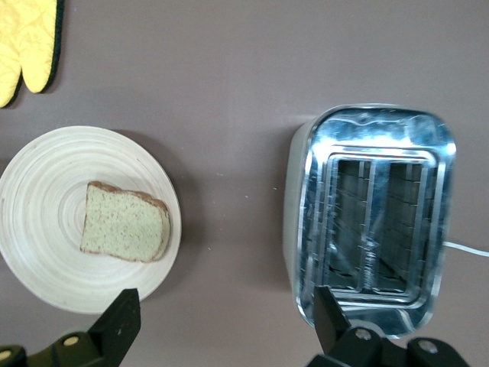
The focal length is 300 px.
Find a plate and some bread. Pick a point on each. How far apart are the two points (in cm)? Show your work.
Plate: at (44, 180), depth ≈ 48.3 cm
Bread: at (126, 227), depth ≈ 46.7 cm
Offset across the image ≈ 16.1 cm
Depth offset = 48.3 - 46.7 = 1.6 cm
Total distance = √(offset across the image² + depth offset²) = √(16.1² + 1.6²) = 16.2 cm
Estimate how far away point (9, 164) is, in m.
0.471
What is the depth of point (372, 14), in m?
0.449
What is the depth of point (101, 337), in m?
0.113
